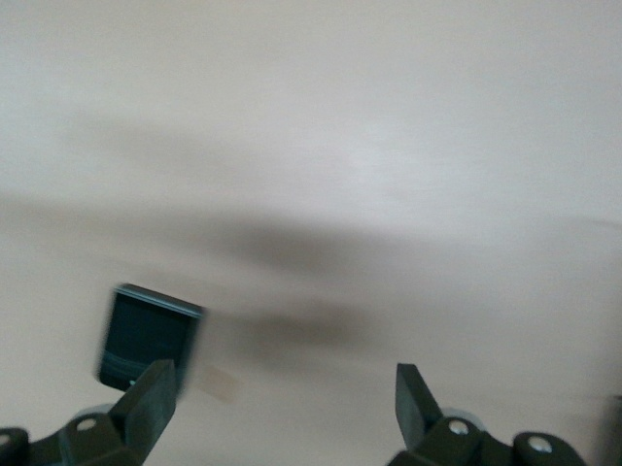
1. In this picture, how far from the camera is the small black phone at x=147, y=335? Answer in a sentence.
The camera sees the small black phone at x=147, y=335 at a depth of 0.297m.
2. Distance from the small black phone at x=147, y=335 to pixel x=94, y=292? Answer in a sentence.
Pixel x=94, y=292 and the small black phone at x=147, y=335 are 0.061m apart.
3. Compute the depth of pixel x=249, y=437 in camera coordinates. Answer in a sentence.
The depth of pixel x=249, y=437 is 0.312m.
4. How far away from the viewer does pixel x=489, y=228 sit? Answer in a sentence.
From the lens, pixel x=489, y=228 is about 0.283m away.
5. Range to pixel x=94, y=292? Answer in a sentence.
In camera coordinates, pixel x=94, y=292 has a depth of 0.310m.
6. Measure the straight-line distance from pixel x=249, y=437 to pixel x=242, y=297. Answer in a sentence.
Pixel x=249, y=437 and pixel x=242, y=297 sit about 0.119m from each other.
